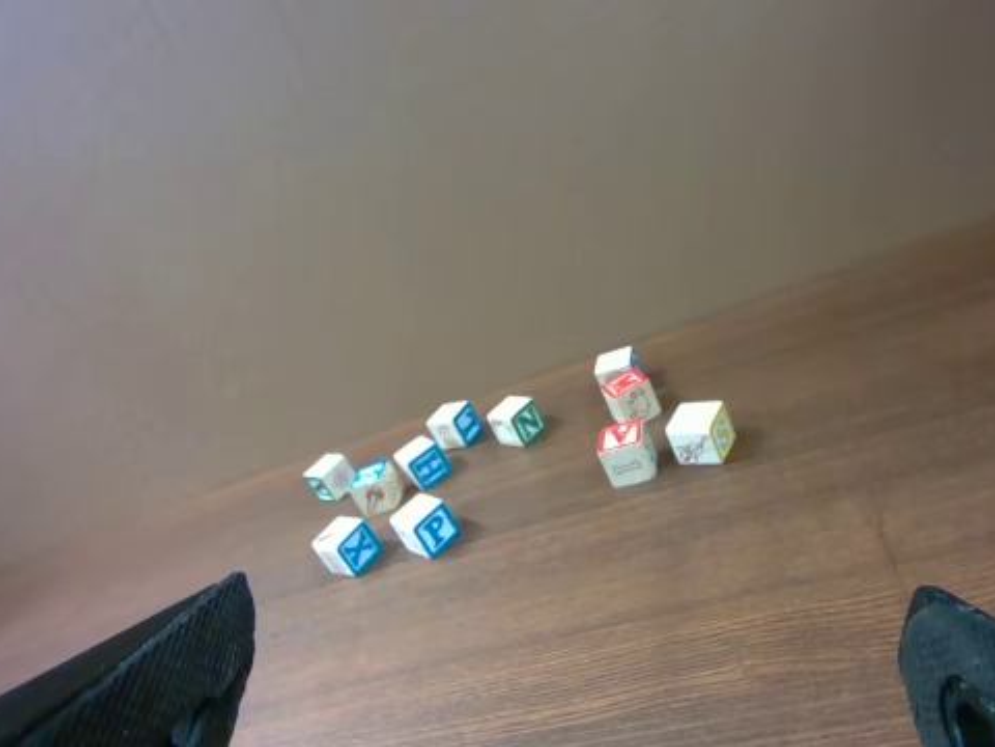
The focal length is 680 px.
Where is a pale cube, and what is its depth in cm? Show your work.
Location: (629, 453)
Endpoints: (619, 423), (635, 483)
Span in the image = sqrt((635 - 619)^2 + (483 - 423)^2) = 62 px
Actual span: about 4.0 cm
Depth = focal length * actual span / span in the image = 680 * 4.0 / 62 = 43.9 cm
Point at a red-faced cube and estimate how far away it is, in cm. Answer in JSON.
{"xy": [629, 393], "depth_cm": 49.0}
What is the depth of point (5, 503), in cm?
77.6
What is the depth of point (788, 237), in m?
0.580
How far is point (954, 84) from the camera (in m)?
0.515
